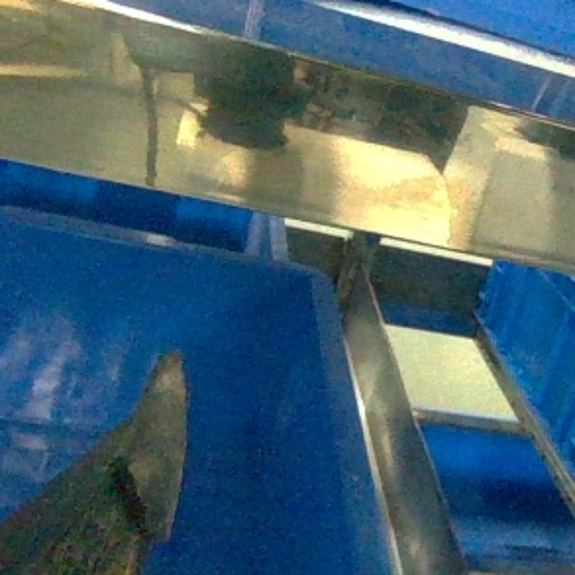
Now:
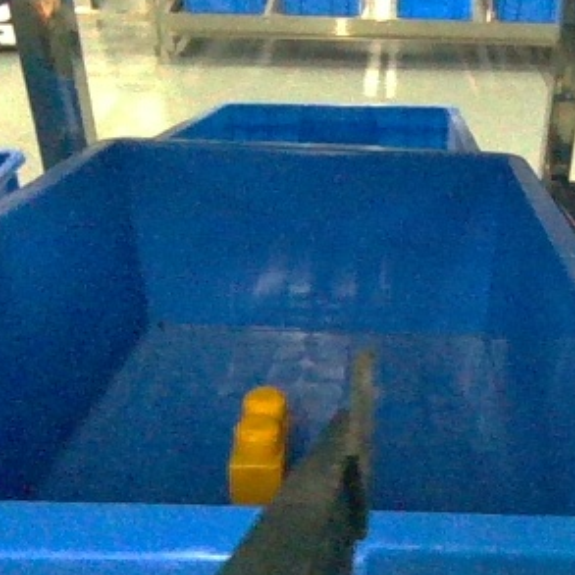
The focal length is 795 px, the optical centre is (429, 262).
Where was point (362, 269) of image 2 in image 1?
[124, 368]
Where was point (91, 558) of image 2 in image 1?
out of view
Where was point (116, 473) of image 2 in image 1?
out of view
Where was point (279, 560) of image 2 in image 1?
on the gripper
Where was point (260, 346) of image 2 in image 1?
out of view
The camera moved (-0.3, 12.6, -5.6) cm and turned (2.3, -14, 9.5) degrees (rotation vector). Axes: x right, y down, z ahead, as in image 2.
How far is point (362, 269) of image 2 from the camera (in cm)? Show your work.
Match in image 1: (124, 368)
Lens distortion: small
With the camera's turn undone = (124, 368) rotated by (-2.3, 14, -9.5) degrees = (352, 425)
Disparity in y = 425 - 269 = 156 px
Pixels from centre = 425 - 262 = 163 px
Depth = (focal length * move down - pixels from centre * move ahead) / disparity = (795 * 12.6 - 163 * (-5.6)) / 156 = (10017 - (-912.8)) / 156 = 10929.8 / 156 = 70.1 cm
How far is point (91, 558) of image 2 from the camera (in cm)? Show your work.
Match in image 1: out of view, so can't triangulate
Depth ≈ 21.2 cm
